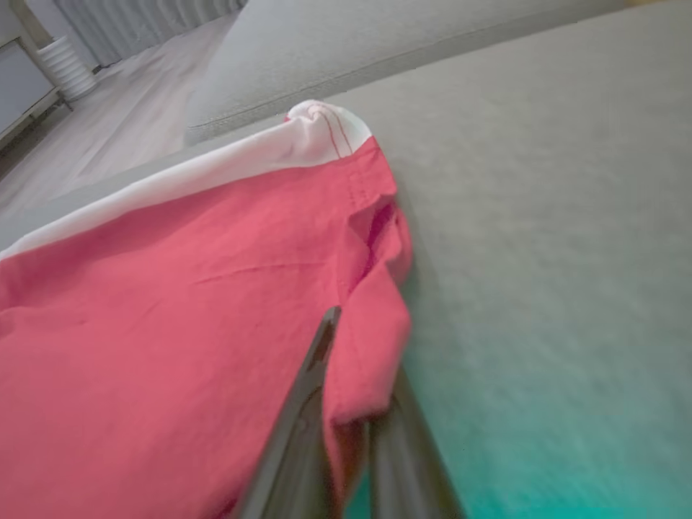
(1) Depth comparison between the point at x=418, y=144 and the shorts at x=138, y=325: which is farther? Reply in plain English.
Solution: The point at x=418, y=144 is more distant.
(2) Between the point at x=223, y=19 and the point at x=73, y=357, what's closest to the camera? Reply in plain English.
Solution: The point at x=73, y=357, by the look of it.
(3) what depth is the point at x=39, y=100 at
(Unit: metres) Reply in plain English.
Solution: About 2.197 m.
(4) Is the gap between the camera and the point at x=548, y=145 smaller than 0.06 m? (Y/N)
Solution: N
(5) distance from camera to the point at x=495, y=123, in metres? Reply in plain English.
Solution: About 0.163 m from the camera.
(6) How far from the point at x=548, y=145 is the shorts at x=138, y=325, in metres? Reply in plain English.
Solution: roughly 0.178 m
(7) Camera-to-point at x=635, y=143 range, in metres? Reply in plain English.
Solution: Looks like 0.131 m.
